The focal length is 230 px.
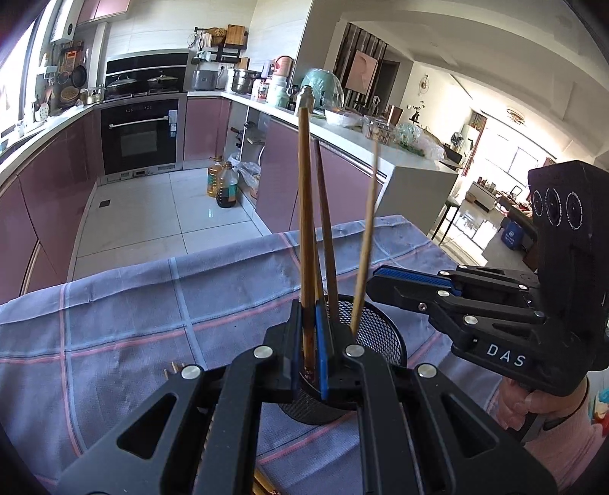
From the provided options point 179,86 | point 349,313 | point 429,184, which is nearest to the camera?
point 349,313

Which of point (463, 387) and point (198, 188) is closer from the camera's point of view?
point (463, 387)

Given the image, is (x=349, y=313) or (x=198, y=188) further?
(x=198, y=188)

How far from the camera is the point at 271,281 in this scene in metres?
0.281

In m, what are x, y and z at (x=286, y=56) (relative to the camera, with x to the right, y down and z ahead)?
(-0.132, -1.262, 1.178)

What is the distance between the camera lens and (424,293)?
0.116 metres

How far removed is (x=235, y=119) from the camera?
159.4 centimetres

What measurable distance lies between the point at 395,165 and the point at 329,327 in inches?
24.65

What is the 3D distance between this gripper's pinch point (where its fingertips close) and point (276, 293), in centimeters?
14.6

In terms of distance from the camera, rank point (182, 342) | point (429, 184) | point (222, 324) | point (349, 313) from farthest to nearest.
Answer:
point (429, 184)
point (222, 324)
point (182, 342)
point (349, 313)

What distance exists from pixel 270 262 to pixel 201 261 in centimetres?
8.9

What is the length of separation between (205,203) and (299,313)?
175.8 cm

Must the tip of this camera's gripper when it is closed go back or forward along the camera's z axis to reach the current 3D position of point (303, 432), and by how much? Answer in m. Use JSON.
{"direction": "forward", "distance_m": 0.028}

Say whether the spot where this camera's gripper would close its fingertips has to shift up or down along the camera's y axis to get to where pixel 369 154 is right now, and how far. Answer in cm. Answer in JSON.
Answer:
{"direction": "up", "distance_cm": 31.4}

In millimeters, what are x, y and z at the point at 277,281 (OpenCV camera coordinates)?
(-35, 43, 284)

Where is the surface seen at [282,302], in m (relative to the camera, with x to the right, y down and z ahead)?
(-0.028, 0.064, 0.264)

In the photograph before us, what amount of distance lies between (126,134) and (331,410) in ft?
7.483

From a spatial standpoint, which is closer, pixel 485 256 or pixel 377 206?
pixel 377 206

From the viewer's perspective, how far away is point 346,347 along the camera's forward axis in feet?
0.266

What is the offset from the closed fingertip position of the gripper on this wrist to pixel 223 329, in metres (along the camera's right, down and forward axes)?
(-0.086, 0.051, 0.091)

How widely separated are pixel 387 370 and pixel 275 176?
123.0cm

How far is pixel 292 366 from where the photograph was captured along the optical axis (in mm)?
74

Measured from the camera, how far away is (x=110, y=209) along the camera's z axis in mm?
1308

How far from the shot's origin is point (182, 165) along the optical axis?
1.938 m

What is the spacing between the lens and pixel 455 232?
2.873 metres

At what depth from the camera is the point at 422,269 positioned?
379 mm

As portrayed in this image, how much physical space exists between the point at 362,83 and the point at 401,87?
3.411 feet
